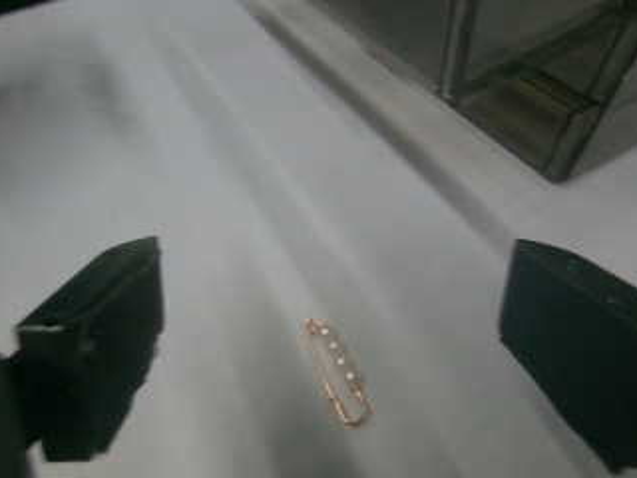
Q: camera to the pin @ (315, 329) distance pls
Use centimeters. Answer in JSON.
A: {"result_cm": 15.3}
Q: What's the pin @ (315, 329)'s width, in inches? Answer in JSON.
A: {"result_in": 0.4}
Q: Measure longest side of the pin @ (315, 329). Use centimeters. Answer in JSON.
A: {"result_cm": 3.7}
